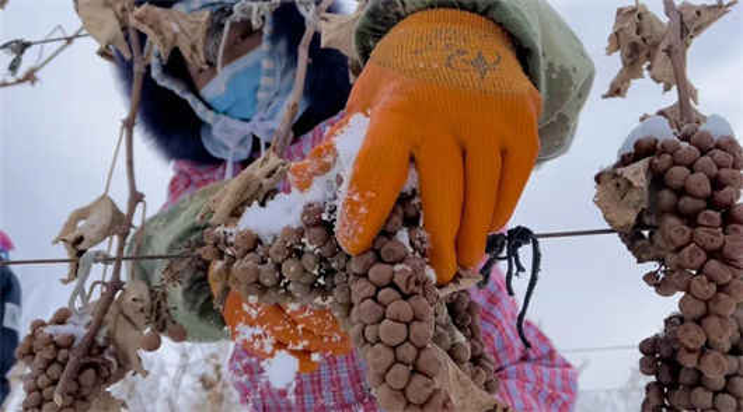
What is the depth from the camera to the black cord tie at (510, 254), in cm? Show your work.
Edge pixels: (532, 230), (519, 338)
Physical size across the line of sight ≈ 7.1 cm
Size in pixels = √((532 - 519)² + (338 - 230)²) = 109 px
Focal length ≈ 680 px
Depth = focal length · physical size / size in pixels = 680 · 7.1 / 109 = 44.3 cm
